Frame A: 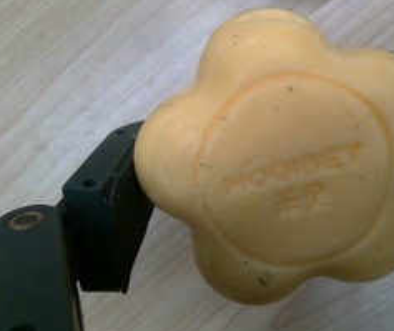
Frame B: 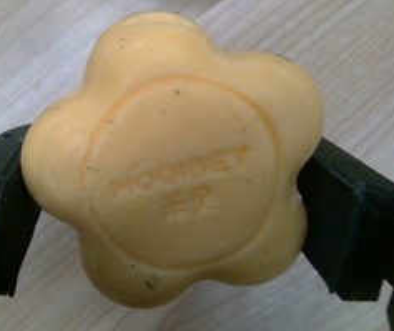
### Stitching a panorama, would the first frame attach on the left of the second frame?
yes

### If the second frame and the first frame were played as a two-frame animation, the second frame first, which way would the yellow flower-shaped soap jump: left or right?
right

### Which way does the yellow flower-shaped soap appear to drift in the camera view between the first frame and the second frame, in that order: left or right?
left

